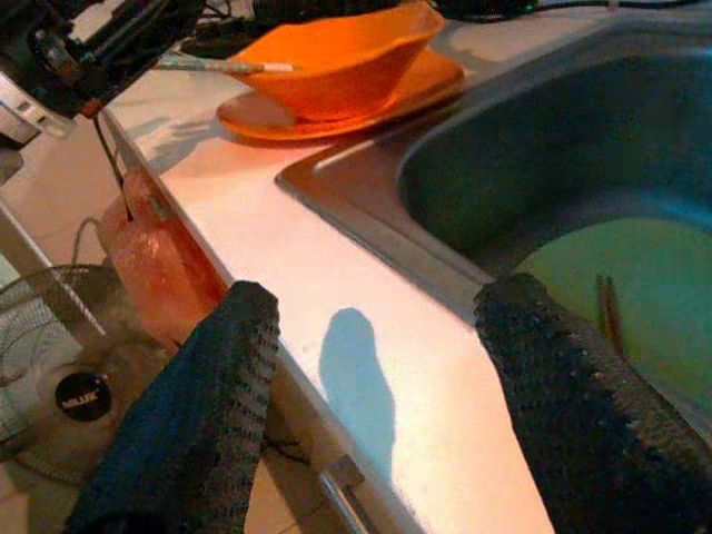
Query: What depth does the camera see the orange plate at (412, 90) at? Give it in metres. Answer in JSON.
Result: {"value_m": 0.390}
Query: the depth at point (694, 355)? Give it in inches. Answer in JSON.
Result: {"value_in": 13.6}
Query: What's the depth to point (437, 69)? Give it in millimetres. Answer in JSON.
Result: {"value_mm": 416}
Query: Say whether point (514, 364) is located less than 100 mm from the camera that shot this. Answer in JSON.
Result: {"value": true}
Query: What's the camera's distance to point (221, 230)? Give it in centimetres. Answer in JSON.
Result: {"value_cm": 29.5}
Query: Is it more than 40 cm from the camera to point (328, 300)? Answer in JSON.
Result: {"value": false}
